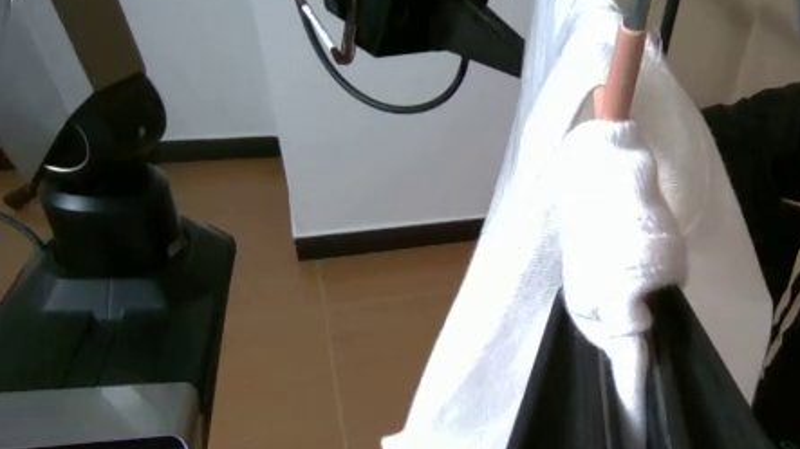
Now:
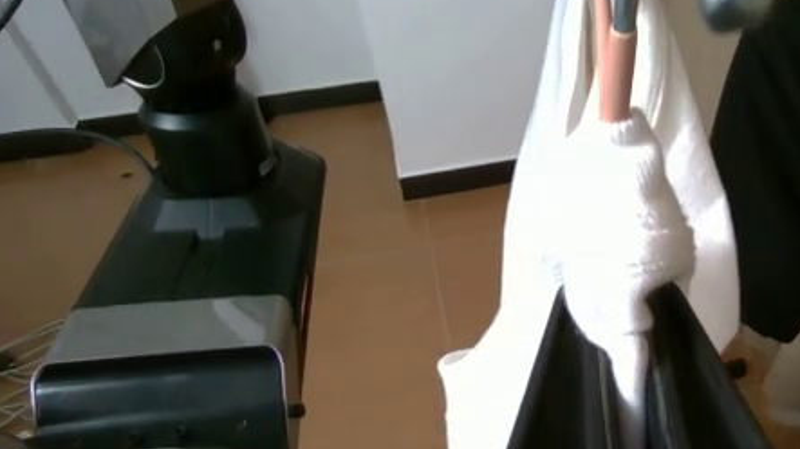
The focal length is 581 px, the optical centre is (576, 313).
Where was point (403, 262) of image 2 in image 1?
[294, 325]
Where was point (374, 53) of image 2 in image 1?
[277, 111]
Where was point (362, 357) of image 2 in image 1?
[243, 426]
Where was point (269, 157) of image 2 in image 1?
[179, 238]
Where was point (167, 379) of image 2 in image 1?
out of view
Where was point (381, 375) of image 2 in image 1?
[265, 446]
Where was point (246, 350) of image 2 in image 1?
[148, 441]
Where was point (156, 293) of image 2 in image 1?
[44, 379]
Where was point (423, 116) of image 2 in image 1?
[324, 178]
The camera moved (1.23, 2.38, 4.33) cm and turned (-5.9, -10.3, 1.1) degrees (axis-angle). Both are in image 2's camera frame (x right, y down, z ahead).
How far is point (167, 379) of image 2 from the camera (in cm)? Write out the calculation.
In image 1: out of view, so can't triangulate
Depth by eye: about 37.5 cm
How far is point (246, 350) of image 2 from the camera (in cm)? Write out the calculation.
In image 1: (148, 441)
Lens distortion: too large to triangulate
Depth by eye: about 38.7 cm
